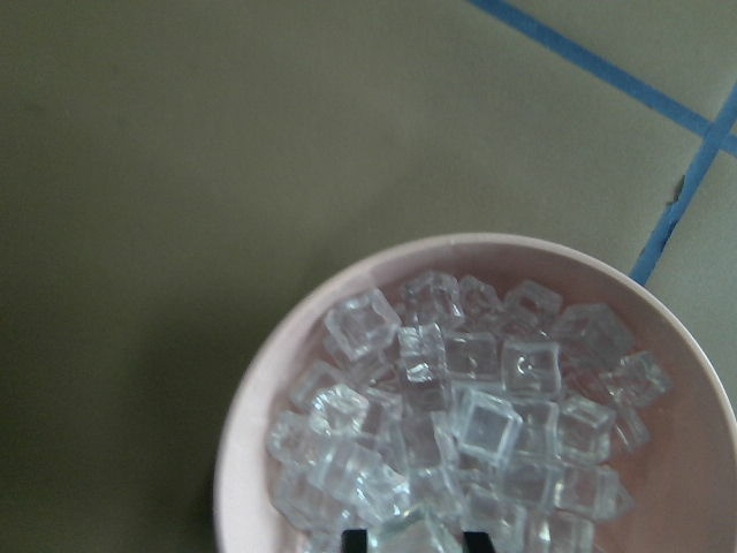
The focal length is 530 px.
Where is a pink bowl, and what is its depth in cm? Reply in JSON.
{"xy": [682, 478], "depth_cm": 22.8}
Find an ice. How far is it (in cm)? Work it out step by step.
Location: (362, 323)
Edge pixels: (336, 341), (391, 307)
Size in the image = sqrt((391 - 336)**2 + (341 - 307)**2) = 65 px
Real size ~ 2.9 cm
Distance from the camera = focal length * real size / size in the image = 530 * 2.9 / 65 = 23.6 cm
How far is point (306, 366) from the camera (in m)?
0.254
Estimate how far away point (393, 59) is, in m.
0.296
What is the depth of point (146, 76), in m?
0.295
